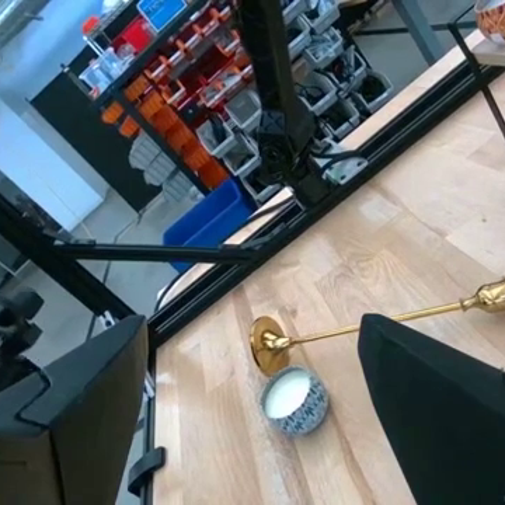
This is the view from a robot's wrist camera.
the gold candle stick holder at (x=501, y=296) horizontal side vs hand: Right
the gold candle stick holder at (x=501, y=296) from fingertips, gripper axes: Right: 21.7 cm, down: 9.7 cm and forward: 22.1 cm
